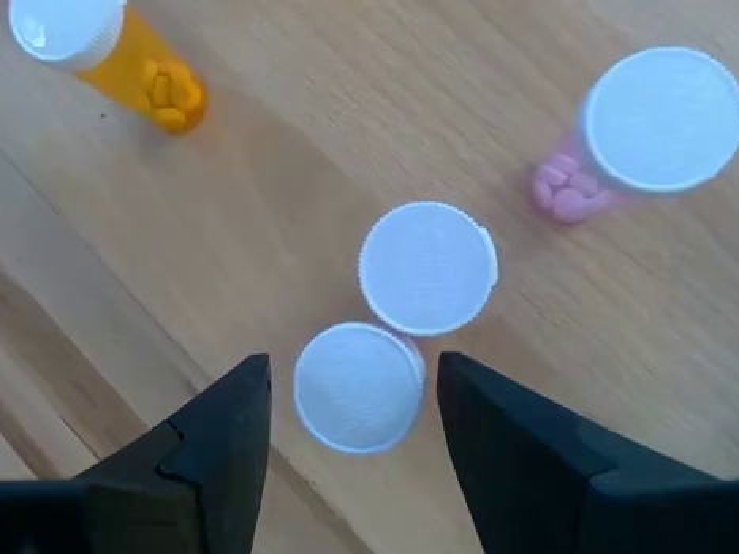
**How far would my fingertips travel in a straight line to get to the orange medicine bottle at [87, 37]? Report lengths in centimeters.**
9.7 cm.

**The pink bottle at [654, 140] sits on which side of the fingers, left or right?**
Right.

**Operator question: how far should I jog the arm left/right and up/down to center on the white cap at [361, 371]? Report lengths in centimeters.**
Left: 0.1 cm and up: 0.5 cm.

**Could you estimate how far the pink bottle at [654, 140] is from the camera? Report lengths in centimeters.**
9.1 cm.

